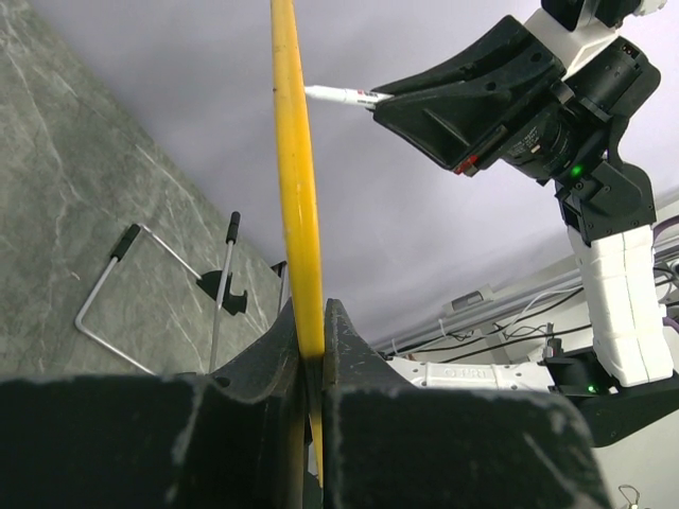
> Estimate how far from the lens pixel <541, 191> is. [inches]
Roughly 27.7 in.
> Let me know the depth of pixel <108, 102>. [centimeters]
Roughly 51.0 cm.
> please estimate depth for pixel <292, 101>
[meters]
Roughly 0.081 m.
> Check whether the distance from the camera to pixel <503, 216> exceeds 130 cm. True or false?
False.
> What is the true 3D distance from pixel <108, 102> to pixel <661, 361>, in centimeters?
Roughly 68.6 cm.
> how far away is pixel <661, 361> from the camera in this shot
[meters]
Roughly 0.415 m.
